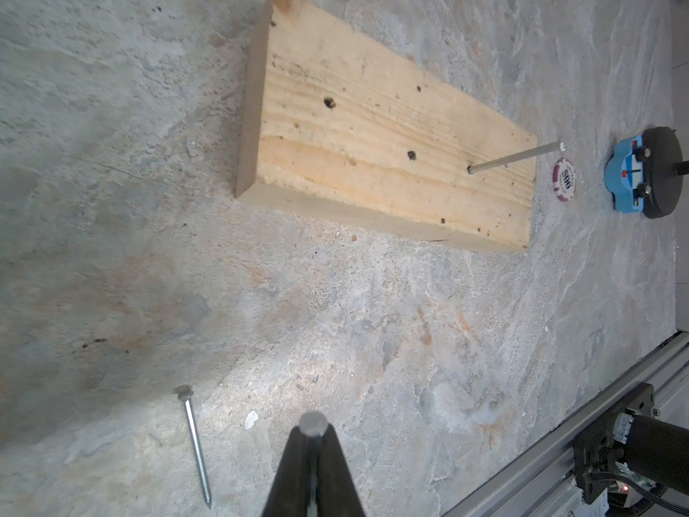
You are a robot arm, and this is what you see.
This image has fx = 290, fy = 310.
(1) For this image, determine the depth of the held nail at (312,424). Measure in centimetres.
Solution: 8.8
(2) which is deeper pixel (617,437) or pixel (264,254)
Solution: pixel (617,437)
(3) For this image, determine the depth of pixel (154,54). Measure in centimetres.
Solution: 12.7
(4) From the camera, how far is pixel (321,373) (centimetres)?
Solution: 17.1
